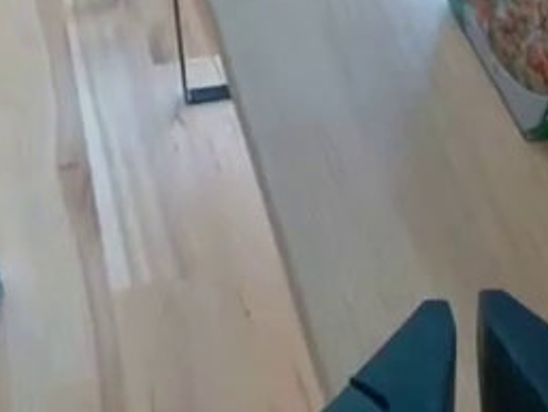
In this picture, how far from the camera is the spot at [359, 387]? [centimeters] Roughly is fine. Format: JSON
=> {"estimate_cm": 7}
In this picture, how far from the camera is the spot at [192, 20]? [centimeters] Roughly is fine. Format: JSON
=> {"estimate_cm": 47}
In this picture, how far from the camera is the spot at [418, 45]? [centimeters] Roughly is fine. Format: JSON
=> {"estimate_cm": 22}
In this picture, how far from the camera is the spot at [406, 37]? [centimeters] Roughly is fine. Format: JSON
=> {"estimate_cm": 23}
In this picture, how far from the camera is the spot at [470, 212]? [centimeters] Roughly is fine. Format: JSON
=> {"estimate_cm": 18}
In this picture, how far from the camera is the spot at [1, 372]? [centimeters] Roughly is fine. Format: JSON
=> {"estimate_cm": 32}
